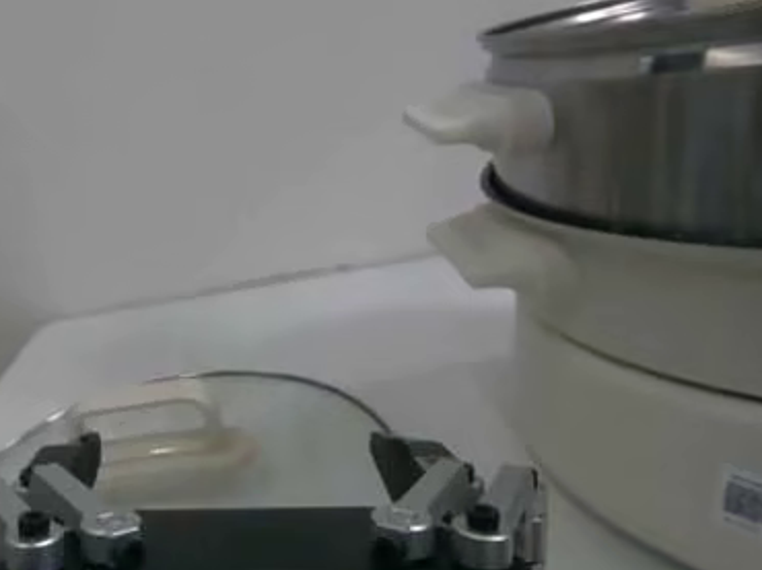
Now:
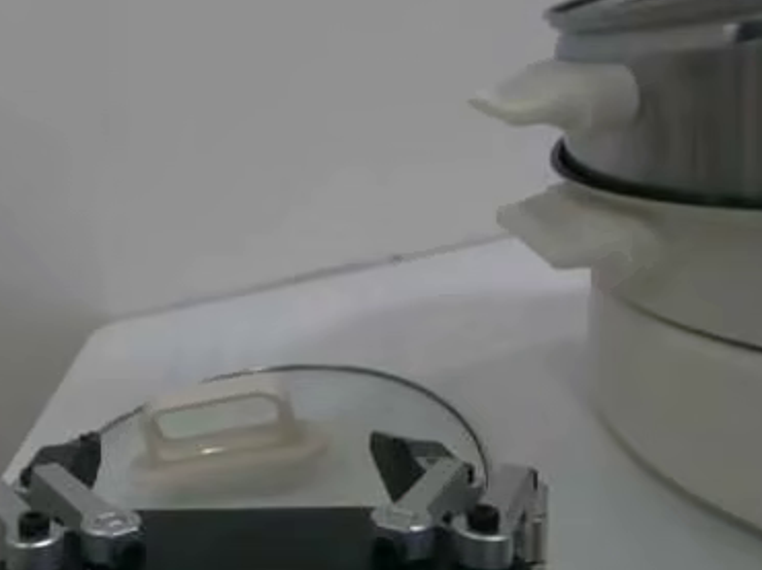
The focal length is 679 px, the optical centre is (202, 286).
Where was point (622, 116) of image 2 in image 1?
[539, 140]
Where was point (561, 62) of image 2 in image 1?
[488, 85]
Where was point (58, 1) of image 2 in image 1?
out of view
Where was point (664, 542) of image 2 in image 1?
[568, 560]
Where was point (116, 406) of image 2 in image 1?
[50, 407]
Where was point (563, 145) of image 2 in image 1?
[492, 166]
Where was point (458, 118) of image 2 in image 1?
[406, 133]
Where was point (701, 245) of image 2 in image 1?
[610, 271]
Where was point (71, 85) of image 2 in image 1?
[22, 79]
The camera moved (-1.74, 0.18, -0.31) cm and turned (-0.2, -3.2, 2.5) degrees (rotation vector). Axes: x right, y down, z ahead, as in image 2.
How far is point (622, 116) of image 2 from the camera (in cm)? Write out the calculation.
In image 1: (539, 140)
Lens distortion: small
Without the rotation = (539, 140) rotated by (0.2, 3.2, -2.5) degrees = (581, 117)
Disparity in x = 581 - 622 = -41 px
Pixels from centre = 581 - 202 = 379 px
Depth = (focal length × move right - pixels from centre × move ahead) / disparity = (679 × (-1.74) - 379 × (-0.31)) / (-41) = (-1181.46 - (-117.49)) / (-41) = -1063.97 / (-41) = 26.0 cm
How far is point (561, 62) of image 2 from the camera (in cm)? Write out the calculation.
In image 1: (488, 85)
Lens distortion: small
Without the rotation = (488, 85) rotated by (0.2, 3.2, -2.5) degrees = (525, 64)
Disparity in x = 525 - 561 = -36 px
Pixels from centre = 525 - 202 = 323 px
Depth = (focal length × move right - pixels from centre × move ahead) / disparity = (679 × (-1.74) - 323 × (-0.31)) / (-36) = (-1181.46 - (-100.13)) / (-36) = -1081.33 / (-36) = 30.0 cm
